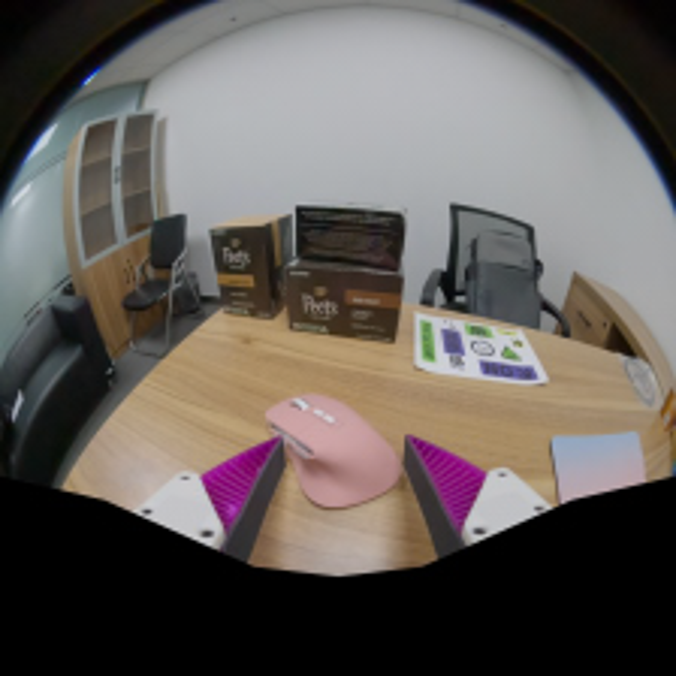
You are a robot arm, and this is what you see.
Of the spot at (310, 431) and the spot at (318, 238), the spot at (310, 431) is lower.
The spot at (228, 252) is 11.1cm above the tabletop.
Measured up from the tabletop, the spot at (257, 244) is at 12.2cm.
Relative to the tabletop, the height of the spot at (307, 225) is 14.8cm.
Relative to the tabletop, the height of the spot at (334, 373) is 0.0cm.
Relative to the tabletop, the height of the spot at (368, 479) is 1.8cm.
